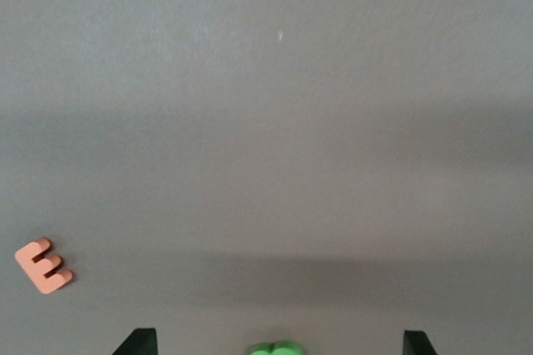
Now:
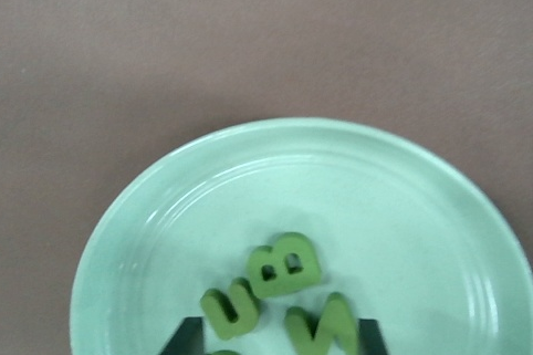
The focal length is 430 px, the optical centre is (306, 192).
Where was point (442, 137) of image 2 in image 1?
out of view
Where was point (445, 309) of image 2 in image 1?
out of view
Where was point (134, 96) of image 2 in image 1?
out of view
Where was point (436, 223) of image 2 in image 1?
out of view
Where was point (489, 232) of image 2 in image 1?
out of view
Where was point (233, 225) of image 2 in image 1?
out of view
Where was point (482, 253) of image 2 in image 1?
out of view
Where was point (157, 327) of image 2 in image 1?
out of view
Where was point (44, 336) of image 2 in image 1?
out of view
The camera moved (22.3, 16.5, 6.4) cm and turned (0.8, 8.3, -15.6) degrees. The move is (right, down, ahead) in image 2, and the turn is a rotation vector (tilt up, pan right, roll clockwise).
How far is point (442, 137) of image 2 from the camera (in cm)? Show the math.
In image 1: out of view, so can't triangulate
Depth: about 18.3 cm
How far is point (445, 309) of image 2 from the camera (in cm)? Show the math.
In image 1: out of view, so can't triangulate
Depth: about 19.4 cm
